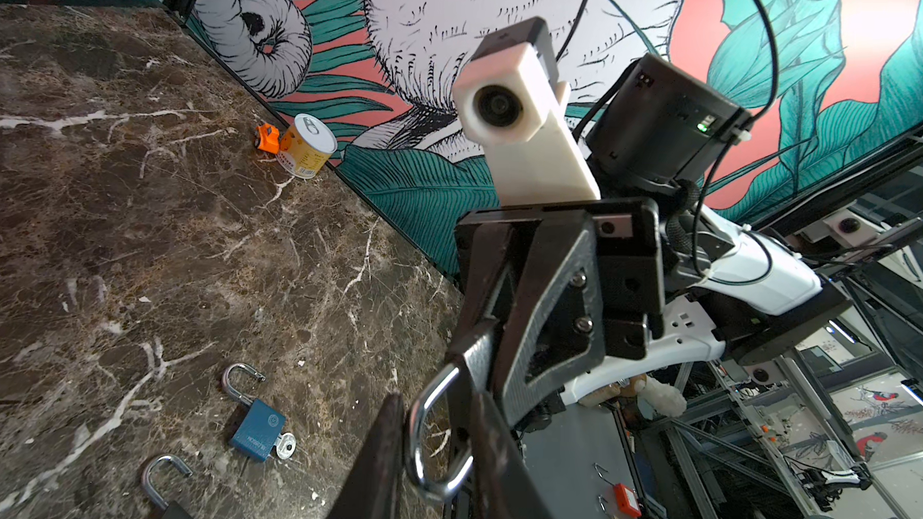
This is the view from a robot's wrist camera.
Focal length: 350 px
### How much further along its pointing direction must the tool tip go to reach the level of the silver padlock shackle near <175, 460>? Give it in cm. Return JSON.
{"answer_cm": 9.8}

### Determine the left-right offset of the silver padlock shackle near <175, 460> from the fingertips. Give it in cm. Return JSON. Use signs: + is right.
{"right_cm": -19.6}

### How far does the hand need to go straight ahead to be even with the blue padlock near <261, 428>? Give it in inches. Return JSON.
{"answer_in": 5.3}

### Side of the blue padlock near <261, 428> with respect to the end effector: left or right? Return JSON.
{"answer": "left"}

